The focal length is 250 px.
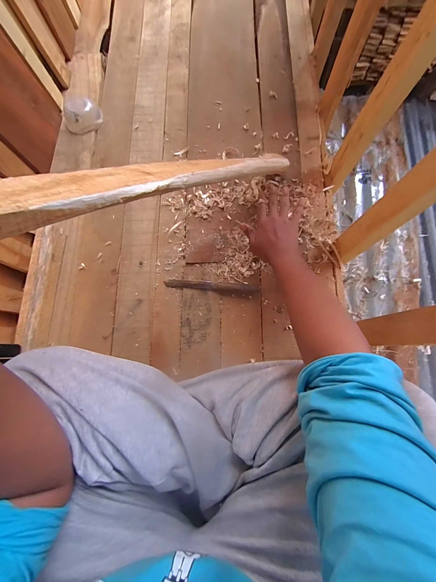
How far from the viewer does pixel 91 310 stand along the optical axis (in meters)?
0.54

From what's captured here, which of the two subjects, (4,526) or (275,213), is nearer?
(4,526)

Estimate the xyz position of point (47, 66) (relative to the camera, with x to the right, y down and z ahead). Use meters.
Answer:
(-0.427, -0.563, 0.619)

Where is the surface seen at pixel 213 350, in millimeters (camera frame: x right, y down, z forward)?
(-10, 127, 528)

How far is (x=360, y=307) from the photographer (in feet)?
3.43

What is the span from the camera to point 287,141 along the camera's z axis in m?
0.62

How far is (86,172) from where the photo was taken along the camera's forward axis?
25.4 centimetres

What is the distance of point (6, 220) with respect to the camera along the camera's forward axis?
18.0 centimetres

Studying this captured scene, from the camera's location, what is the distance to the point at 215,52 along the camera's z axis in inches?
27.93

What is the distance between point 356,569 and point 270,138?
2.409 ft

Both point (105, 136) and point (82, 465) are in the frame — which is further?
point (105, 136)

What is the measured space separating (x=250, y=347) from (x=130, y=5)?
1076 millimetres

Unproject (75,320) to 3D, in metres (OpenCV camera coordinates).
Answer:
(-0.311, 0.064, 0.539)

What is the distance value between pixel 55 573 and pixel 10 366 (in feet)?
0.81

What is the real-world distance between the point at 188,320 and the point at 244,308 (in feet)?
0.41

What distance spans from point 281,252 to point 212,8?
0.85 meters

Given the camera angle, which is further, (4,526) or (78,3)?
(78,3)

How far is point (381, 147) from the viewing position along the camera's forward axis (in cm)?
105.7

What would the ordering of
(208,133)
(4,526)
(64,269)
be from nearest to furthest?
(4,526)
(64,269)
(208,133)

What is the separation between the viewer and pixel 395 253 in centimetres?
104.1

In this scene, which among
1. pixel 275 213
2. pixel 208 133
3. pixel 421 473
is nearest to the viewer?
pixel 421 473

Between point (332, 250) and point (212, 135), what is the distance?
1.375ft

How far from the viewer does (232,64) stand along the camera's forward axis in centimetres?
69.6
